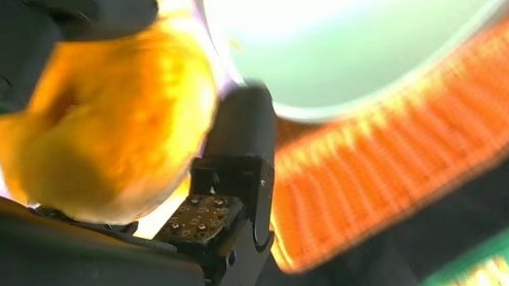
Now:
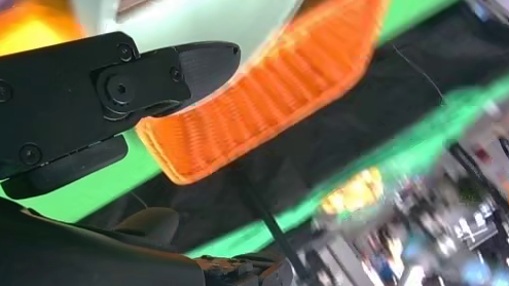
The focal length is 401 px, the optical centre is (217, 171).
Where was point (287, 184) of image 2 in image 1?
[391, 274]
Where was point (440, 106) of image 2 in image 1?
out of view
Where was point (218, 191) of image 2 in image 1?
[307, 279]
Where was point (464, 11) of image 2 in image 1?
out of view
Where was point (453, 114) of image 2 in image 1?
out of view
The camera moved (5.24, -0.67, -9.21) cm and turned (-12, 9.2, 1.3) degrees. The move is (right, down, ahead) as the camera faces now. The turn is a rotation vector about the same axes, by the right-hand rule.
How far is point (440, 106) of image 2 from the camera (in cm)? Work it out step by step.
Match in image 1: out of view, so can't triangulate
Depth by eye ≈ 98.8 cm
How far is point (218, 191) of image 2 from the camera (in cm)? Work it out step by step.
Match in image 1: (307, 279)
Lens distortion: small
Corrected for the turn = (307, 279) rotated by (12, -9.2, -1.3) degrees = (241, 190)
Disparity in x = 241 - 218 = 23 px
Pixels from centre = 241 - 217 = 24 px
Depth = (focal length · move right - pixels from centre · move ahead) / disparity = (401 · 5.24 - 24 · (-9.21)) / 23 = (2101.24 - (-221.04)) / 23 = 2322.28 / 23 = 101.0 cm
